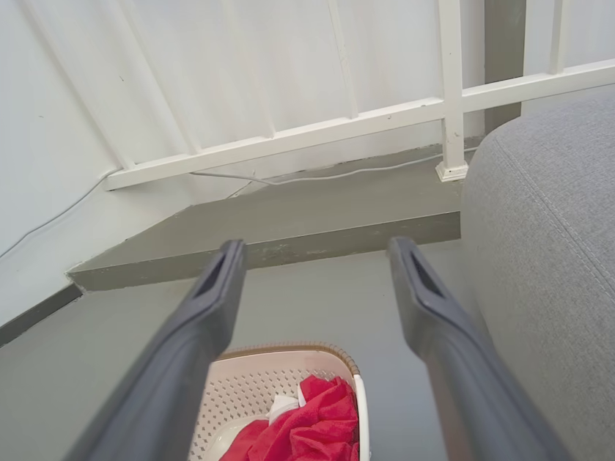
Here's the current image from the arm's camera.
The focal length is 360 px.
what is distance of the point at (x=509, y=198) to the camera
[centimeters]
roughly 36.8 centimeters
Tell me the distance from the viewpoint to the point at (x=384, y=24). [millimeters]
roughly 869 millimeters
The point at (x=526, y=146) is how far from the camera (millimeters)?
roughly 384 millimeters
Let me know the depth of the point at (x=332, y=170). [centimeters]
roughly 103.4 centimeters
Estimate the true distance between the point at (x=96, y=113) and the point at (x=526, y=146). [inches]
roughly 34.4 inches
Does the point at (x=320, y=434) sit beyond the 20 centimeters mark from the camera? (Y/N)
Y
